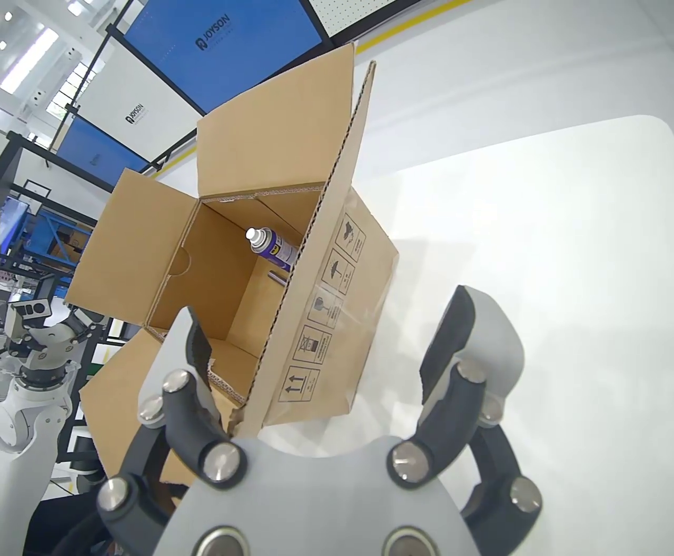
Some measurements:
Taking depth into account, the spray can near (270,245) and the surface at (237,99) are 20 cm apart.
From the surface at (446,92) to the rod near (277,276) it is 140 cm.
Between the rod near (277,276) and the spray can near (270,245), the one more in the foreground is the spray can.
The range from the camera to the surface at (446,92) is 123 cm.
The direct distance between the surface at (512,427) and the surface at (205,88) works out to 287 cm.
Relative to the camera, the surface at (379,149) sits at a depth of 134 cm.
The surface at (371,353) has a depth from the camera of 34 cm.
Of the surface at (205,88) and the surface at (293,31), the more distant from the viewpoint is the surface at (205,88).
